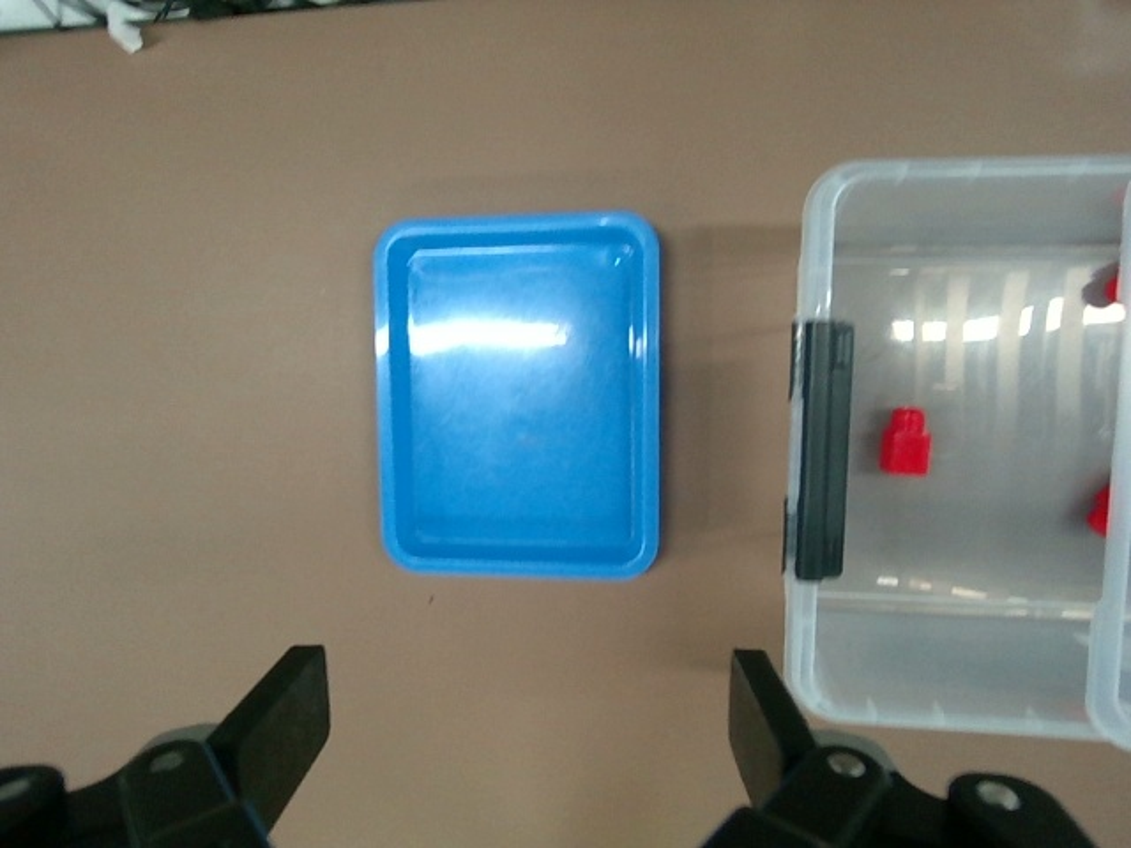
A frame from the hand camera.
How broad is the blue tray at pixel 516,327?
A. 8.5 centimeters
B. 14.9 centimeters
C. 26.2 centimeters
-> C. 26.2 centimeters
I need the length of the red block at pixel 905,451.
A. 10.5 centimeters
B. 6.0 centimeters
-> B. 6.0 centimeters
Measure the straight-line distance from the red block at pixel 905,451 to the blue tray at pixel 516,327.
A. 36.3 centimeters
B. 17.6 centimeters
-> A. 36.3 centimeters
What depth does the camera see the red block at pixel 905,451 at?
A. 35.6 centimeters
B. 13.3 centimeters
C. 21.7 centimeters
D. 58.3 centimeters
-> D. 58.3 centimeters
